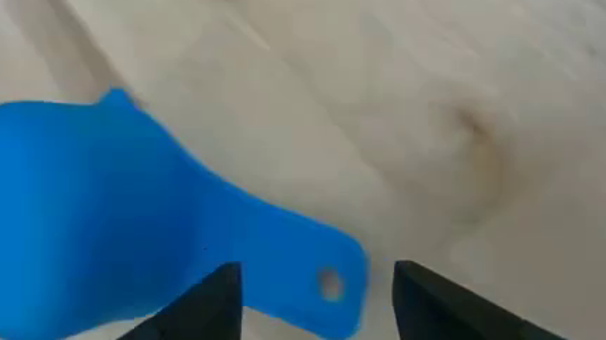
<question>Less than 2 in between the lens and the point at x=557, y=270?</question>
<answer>nope</answer>
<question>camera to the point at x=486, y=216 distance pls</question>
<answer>about 11.2 cm</answer>
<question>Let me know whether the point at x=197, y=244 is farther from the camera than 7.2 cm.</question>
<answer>yep</answer>
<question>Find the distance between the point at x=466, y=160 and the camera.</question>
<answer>about 11.4 cm</answer>
